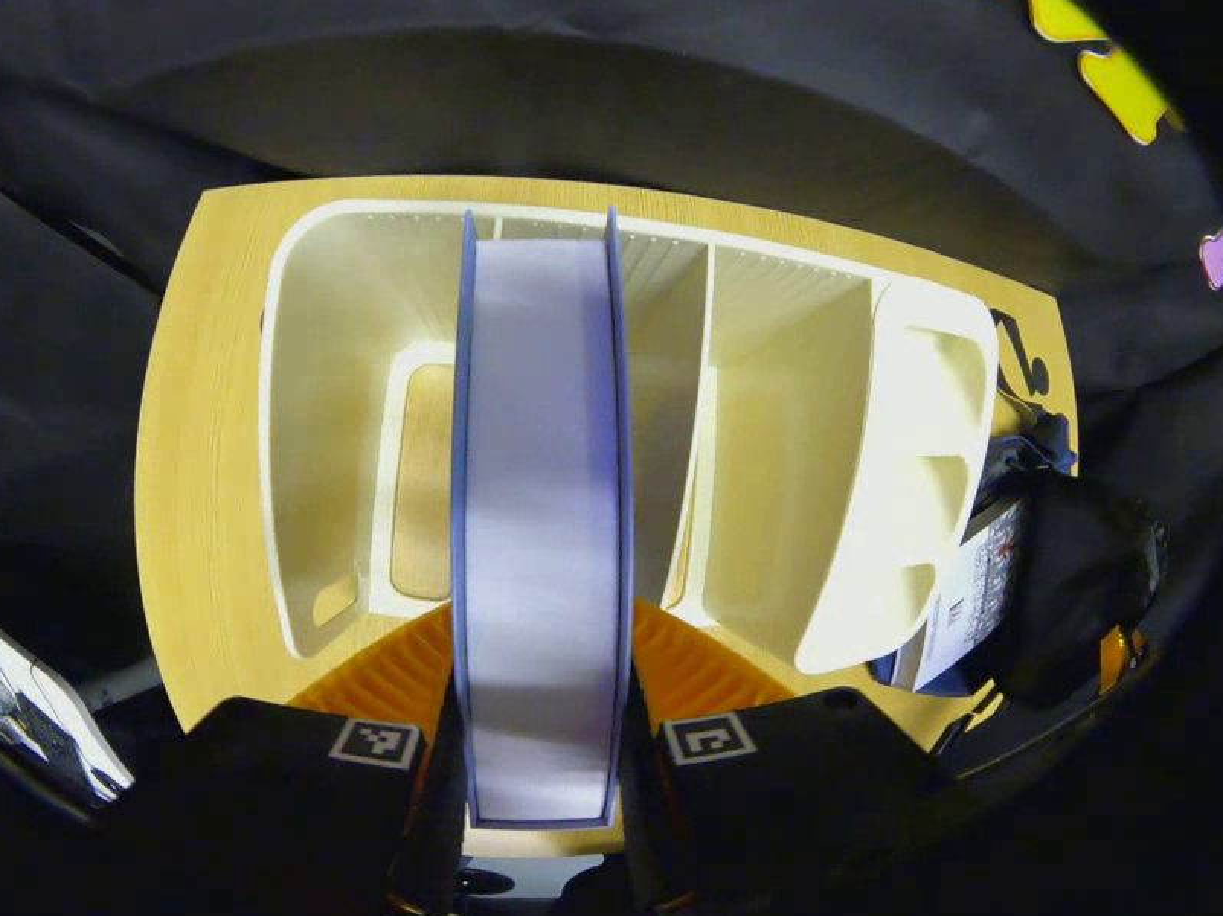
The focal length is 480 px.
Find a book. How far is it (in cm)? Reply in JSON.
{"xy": [543, 496], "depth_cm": 10.4}
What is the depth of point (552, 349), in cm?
11.4
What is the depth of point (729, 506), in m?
0.29
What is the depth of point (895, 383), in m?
0.17
